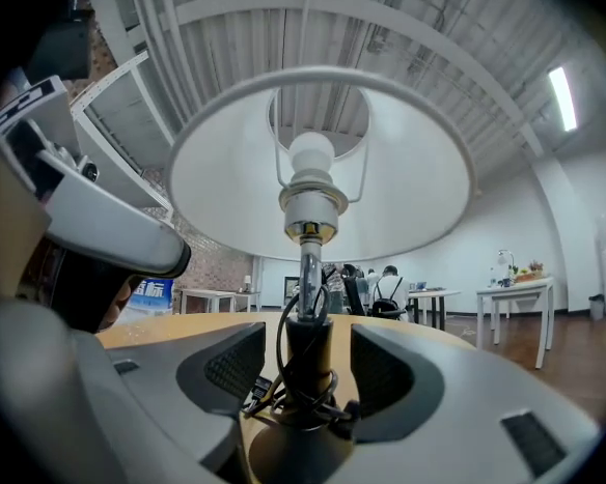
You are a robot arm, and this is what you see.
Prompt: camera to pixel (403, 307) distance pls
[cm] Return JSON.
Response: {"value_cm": 125.7}

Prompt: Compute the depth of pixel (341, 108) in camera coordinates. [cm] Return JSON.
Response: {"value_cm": 149.0}

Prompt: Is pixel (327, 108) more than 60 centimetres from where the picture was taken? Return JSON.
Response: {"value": true}

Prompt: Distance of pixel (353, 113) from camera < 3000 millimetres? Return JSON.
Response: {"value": true}

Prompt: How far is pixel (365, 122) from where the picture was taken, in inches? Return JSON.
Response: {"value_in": 64.9}

